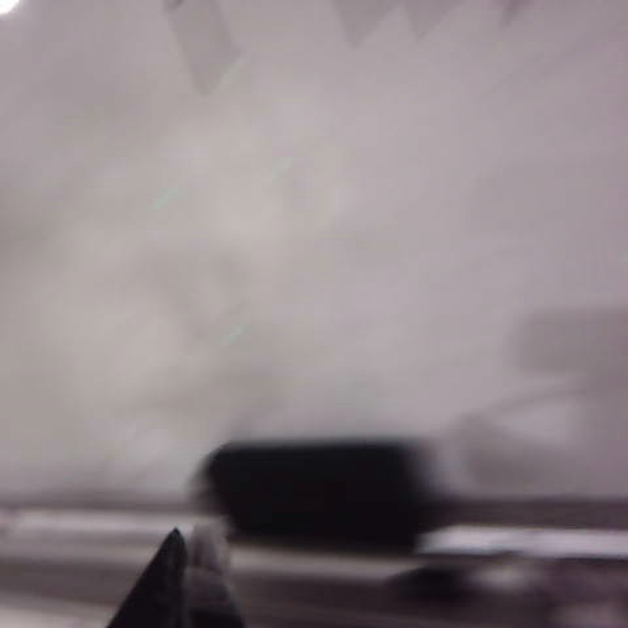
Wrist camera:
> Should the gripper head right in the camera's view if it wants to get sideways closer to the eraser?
yes
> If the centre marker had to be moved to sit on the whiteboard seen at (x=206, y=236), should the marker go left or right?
left
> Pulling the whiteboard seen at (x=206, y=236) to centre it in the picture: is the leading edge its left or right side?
right
